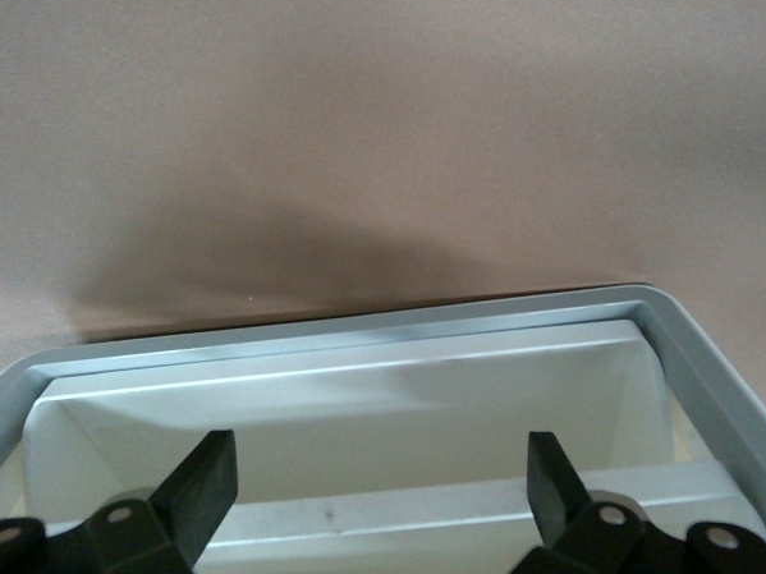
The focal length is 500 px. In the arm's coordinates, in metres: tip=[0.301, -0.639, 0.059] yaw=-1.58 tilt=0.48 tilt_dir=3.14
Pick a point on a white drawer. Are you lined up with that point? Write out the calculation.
White drawer: pixel (359, 408)
Going straight down, the gripper lands at: (382, 459)
Error right in the image ≈ -0.013 m
Error up in the image ≈ -0.021 m, ignoring height (the point only appears above the landing spot because of the viewpoint)
Image right, in the arm's axes = (cos(yaw), sin(yaw)) = (cos(-1.58), sin(-1.58)) = (-0.009, -1.000)
Image up, in the arm's axes = (-sin(yaw), cos(yaw)) = (1.000, -0.009)
Move = error right * image right + error up * image up = -0.013 * (-0.009, -1.000) + (-0.021) * (1.000, -0.009) = (-0.021, 0.013) m
Target = tip + move = (0.301, -0.639) + (-0.021, 0.013) = (0.280, -0.626) m
Distance to move = sqrt((-0.021)^2 + 0.013^2) = 0.025 m
Lined up (within 0.02 m)? 0.025 >= 0.02, so no
